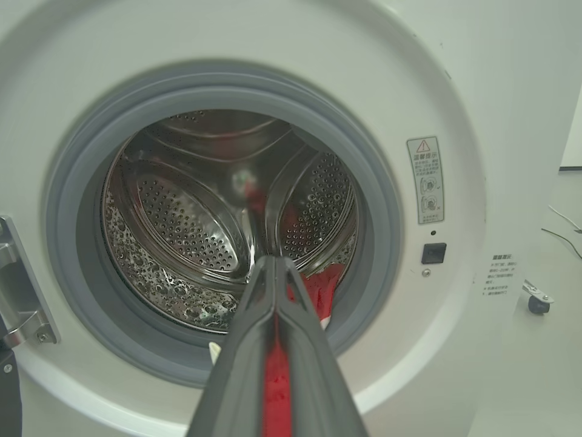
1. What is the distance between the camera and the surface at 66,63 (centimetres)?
Approximately 18.5 cm.
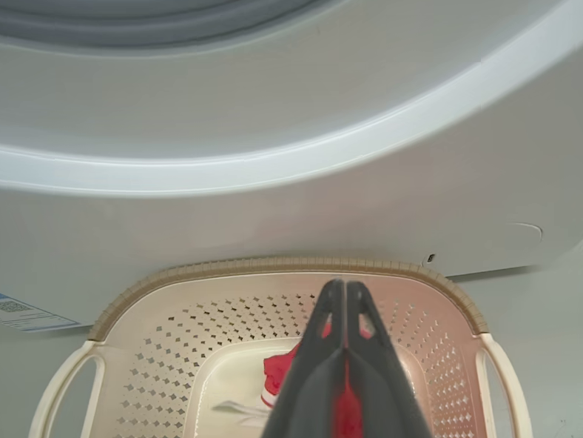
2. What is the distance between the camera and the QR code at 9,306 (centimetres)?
Approximately 32.5 cm.
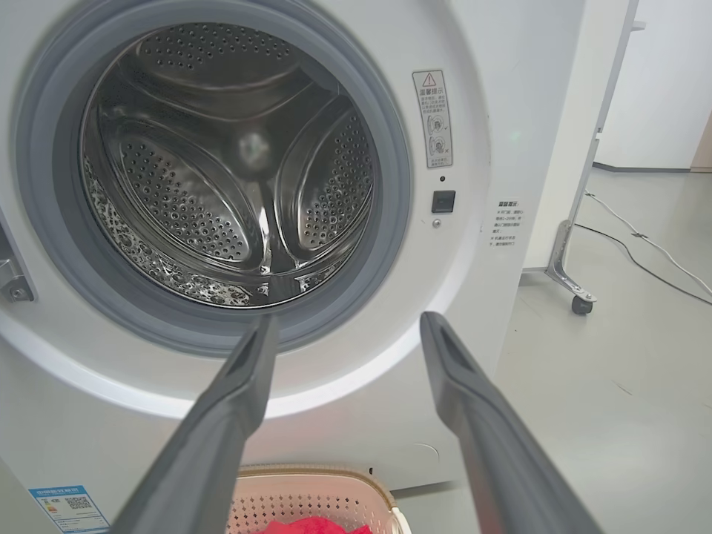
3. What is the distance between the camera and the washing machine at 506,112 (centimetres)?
Approximately 28.9 cm.
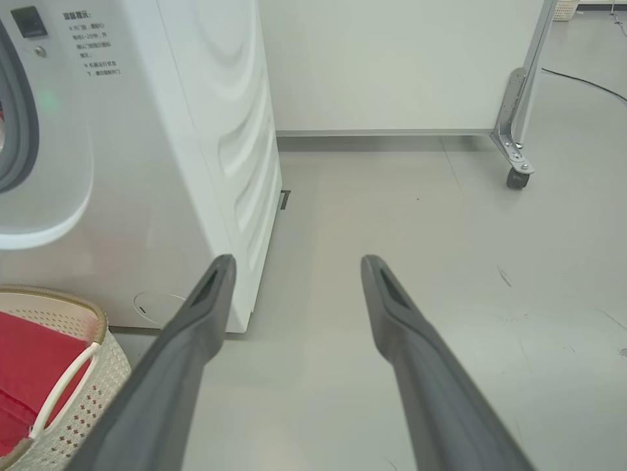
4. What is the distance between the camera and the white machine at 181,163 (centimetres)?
Approximately 28.8 cm.
